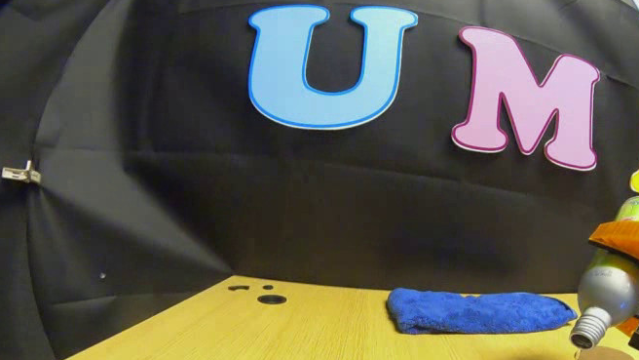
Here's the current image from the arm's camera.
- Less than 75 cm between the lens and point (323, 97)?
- Yes
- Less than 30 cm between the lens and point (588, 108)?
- No
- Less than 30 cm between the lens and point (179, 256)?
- No
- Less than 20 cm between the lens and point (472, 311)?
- No
